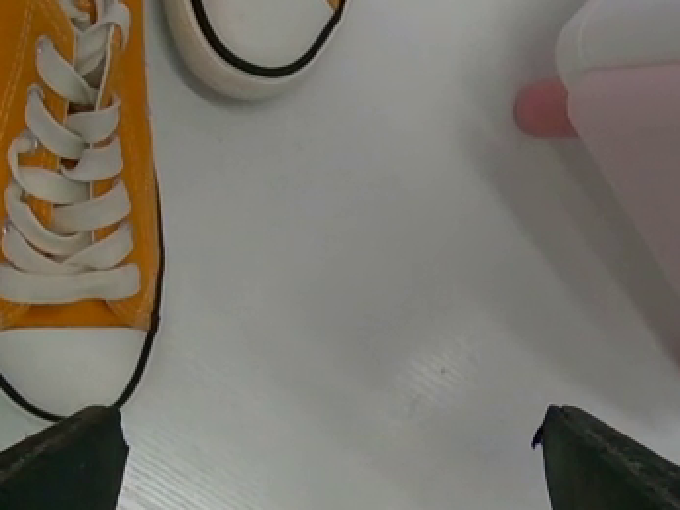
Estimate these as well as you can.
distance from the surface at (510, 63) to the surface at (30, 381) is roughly 288 mm
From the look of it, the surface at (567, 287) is 461 mm from the camera.
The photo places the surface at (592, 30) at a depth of 325 mm.
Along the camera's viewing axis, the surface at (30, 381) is 299 mm out.
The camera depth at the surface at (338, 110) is 382 mm.
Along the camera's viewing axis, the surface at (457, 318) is 429 mm out.
